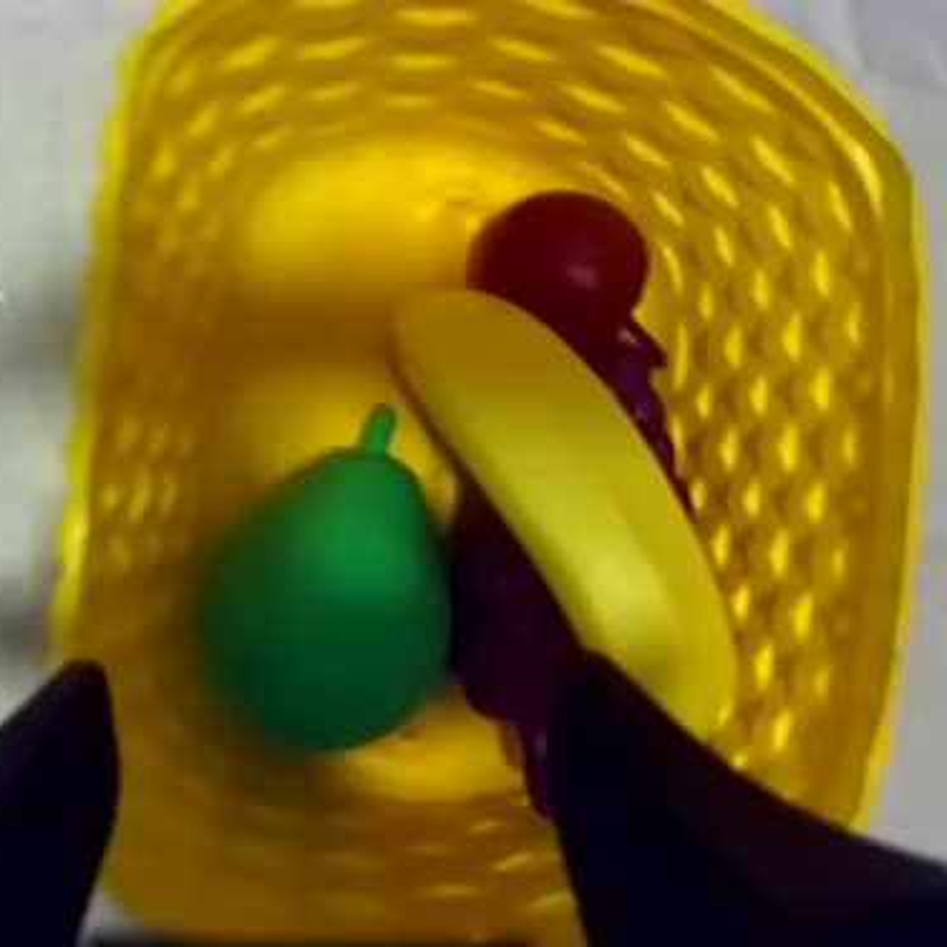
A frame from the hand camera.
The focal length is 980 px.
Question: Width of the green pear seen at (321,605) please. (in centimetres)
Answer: 6.2 centimetres

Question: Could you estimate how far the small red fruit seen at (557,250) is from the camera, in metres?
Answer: 0.240 metres

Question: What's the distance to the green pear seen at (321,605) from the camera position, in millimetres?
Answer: 209 millimetres

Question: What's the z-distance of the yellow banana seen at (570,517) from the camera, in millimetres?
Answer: 203 millimetres

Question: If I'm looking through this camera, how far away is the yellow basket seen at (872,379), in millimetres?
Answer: 209 millimetres

